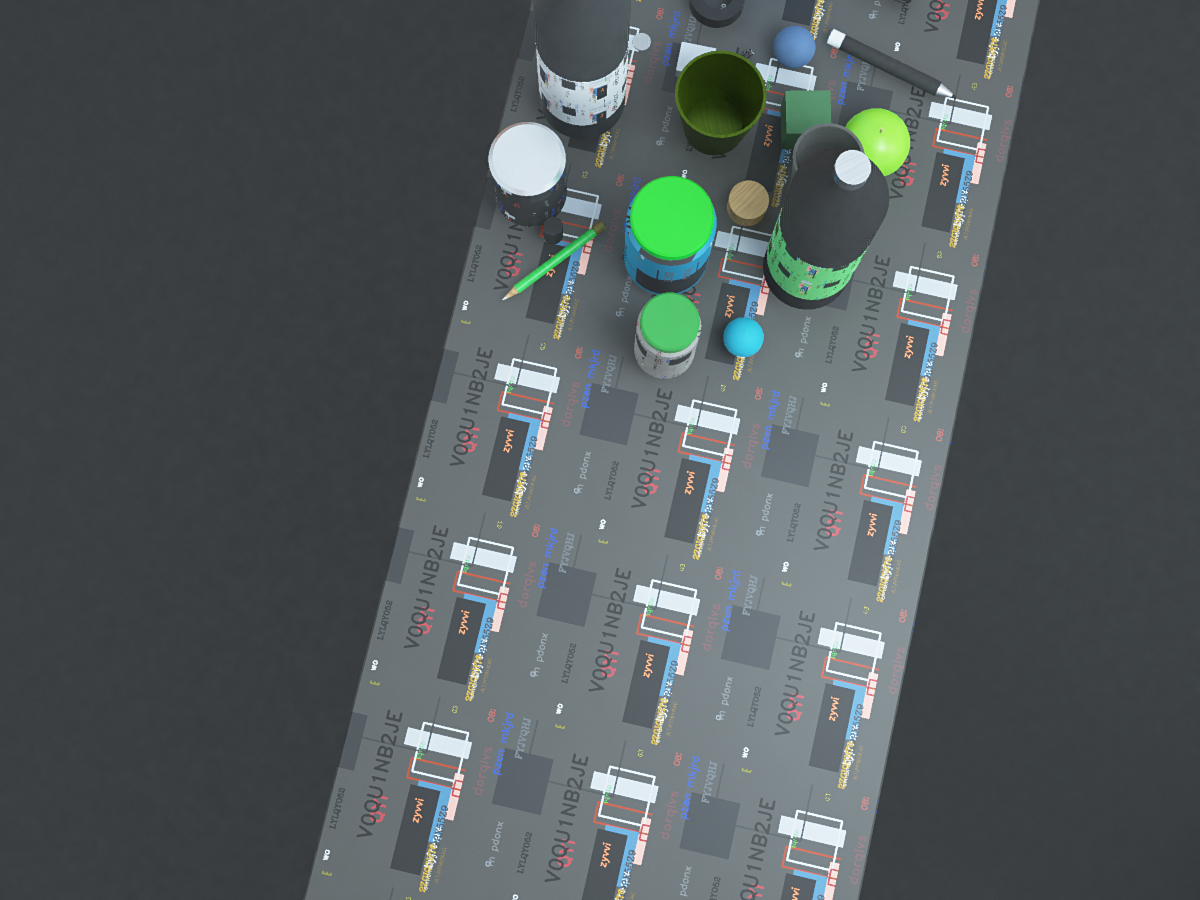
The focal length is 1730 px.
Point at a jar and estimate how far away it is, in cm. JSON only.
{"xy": [669, 235], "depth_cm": 161.5}
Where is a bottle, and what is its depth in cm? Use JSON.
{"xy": [825, 227], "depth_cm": 150.3}
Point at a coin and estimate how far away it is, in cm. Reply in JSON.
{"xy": [641, 41], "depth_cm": 178.9}
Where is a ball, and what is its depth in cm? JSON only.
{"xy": [743, 337], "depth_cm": 170.0}
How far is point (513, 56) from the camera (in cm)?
269.1
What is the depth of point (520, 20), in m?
2.70
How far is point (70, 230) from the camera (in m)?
2.64
